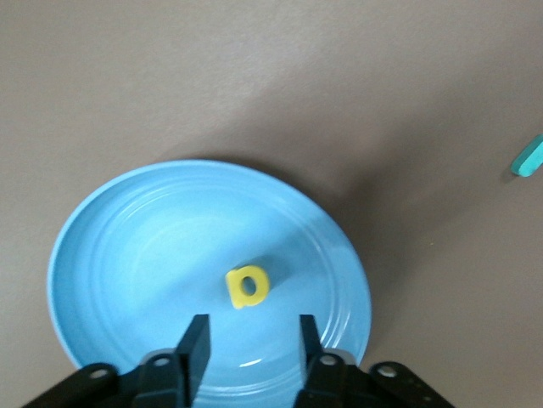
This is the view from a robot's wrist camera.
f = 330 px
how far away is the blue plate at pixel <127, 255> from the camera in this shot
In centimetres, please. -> 20.8 cm
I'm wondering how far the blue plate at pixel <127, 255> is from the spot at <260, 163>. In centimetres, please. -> 10.3 cm
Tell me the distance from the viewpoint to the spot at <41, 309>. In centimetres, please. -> 23.4 cm
